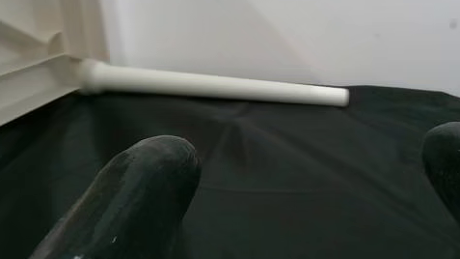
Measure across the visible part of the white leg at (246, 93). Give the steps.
Physical size ≈ 38.3 cm
Edge pixels: (77, 75), (346, 104)
Size in the image = √((346 − 77)² + (104 − 75)²) = 271 px
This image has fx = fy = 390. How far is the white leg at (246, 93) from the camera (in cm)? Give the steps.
Depth = focal length × physical size / size in the image = 390 × 38.3 / 271 = 55.1 cm
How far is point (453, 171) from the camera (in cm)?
8.7
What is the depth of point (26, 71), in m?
0.46
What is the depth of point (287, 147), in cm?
41.8
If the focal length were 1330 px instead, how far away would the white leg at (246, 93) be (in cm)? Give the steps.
Depth = focal length × physical size / size in the image = 1330 × 38.3 / 271 = 188.0 cm
